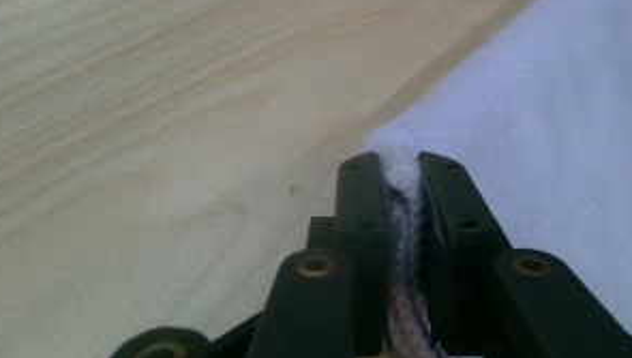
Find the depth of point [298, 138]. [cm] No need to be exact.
13
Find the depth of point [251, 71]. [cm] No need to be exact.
13
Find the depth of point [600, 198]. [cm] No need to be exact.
14
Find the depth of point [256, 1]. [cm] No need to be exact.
15
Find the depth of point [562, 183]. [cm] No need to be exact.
14
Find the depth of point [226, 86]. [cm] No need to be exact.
13
